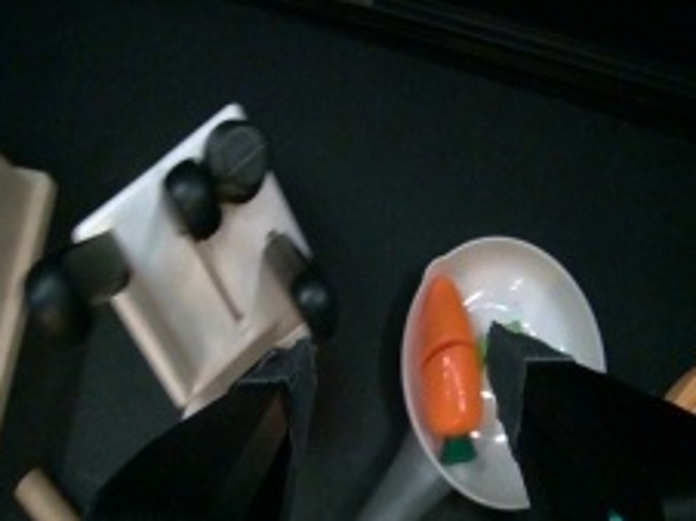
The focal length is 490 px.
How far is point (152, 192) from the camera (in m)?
0.169
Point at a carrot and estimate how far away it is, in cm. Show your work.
Location: (448, 346)
Opposite edges: (419, 358), (475, 354)
Size in the image = sqrt((475 - 419)^2 + (358 - 354)^2) = 56 px
Actual size: about 3.0 cm
Depth = focal length * actual size / size in the image = 490 * 3.0 / 56 = 26.2 cm
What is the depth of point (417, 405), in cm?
25.7
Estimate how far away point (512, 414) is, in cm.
12.8
